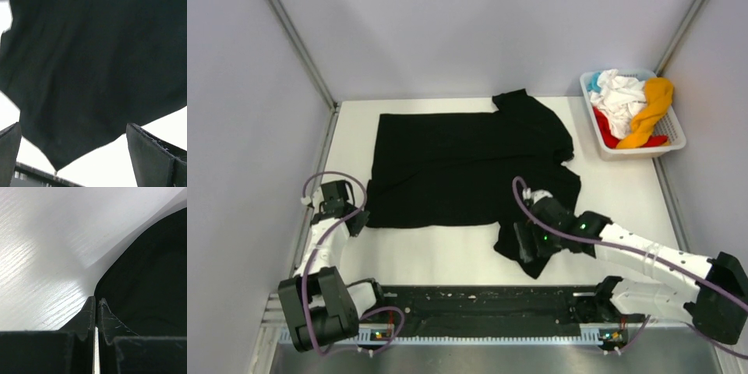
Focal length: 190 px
Determine if the black shirt located at 103,77 is positioned left of the end effector.
Options: No | Yes
No
How far is the black shirt located at 103,77 from where the picture was taken?
Options: 17 in | 12 in | 5 in | 8 in
8 in
